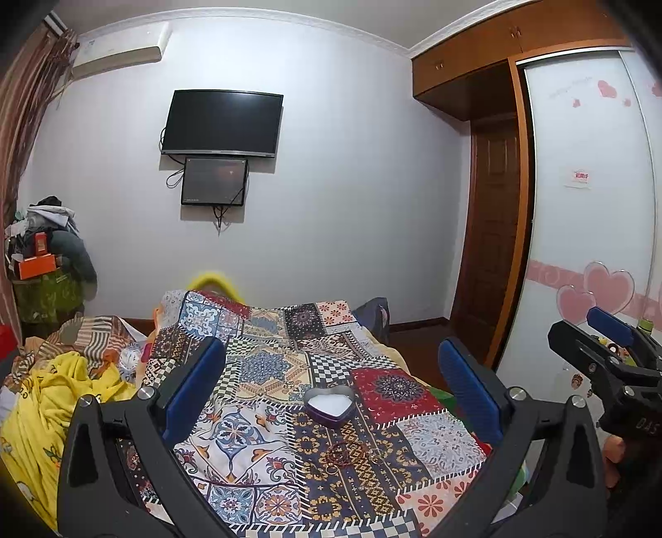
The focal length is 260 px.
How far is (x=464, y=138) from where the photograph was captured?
2002 millimetres

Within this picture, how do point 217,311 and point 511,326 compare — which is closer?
point 217,311

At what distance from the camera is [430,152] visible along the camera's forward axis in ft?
6.283

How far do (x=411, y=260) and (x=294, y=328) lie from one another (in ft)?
4.610

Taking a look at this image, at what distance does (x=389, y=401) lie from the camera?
46.6cm

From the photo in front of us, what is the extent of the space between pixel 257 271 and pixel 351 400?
131.8 cm

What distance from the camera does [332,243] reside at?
1.778 meters

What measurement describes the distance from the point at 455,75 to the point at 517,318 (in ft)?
5.365

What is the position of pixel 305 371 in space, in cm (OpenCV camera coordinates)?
(-6.2, 24.7, 56.1)

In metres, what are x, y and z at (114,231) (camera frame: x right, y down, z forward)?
(-1.421, -0.230, 1.197)

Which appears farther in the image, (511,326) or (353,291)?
(353,291)

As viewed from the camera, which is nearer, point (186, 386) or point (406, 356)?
point (186, 386)

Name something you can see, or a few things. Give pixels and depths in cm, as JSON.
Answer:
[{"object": "wooden door", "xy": [492, 257], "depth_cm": 177.9}, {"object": "patchwork bedspread", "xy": [257, 373], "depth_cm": 53.2}, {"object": "purple heart-shaped tin", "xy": [330, 408], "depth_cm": 43.1}]

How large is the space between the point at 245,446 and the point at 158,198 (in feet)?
5.071

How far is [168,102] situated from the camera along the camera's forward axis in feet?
3.751

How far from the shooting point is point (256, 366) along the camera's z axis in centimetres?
55.7

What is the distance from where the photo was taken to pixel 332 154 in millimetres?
1635

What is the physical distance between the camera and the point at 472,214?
202.5cm
